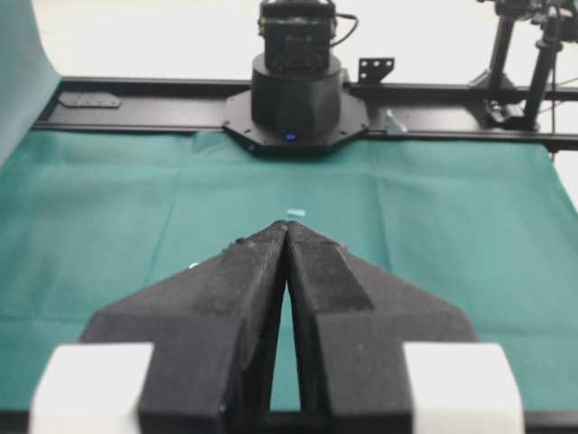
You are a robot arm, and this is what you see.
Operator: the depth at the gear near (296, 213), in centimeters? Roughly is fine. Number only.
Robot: 63
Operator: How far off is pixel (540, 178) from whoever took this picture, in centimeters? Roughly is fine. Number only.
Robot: 70
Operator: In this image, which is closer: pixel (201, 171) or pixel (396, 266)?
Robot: pixel (396, 266)
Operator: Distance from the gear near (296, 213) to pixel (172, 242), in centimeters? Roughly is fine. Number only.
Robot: 14
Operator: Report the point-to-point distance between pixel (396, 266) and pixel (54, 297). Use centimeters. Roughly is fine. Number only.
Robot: 32
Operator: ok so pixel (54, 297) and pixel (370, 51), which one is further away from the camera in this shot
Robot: pixel (370, 51)
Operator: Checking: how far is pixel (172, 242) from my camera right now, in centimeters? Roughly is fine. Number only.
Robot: 59
